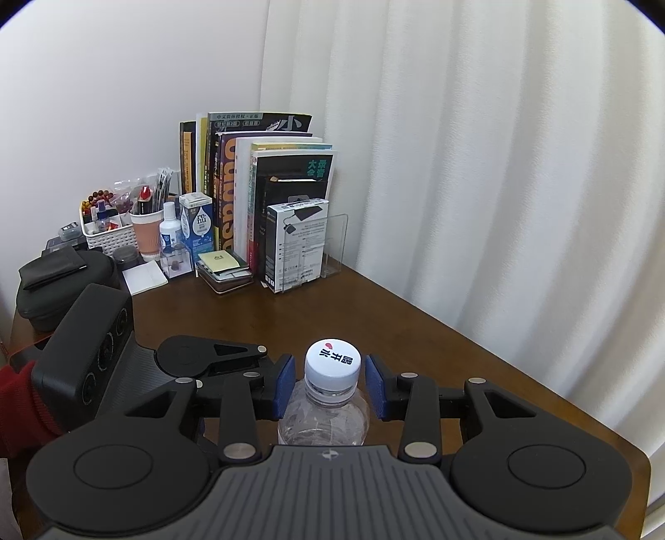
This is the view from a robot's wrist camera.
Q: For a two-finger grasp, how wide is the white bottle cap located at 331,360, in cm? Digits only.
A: 2.7
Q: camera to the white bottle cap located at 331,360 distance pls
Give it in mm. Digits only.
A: 150
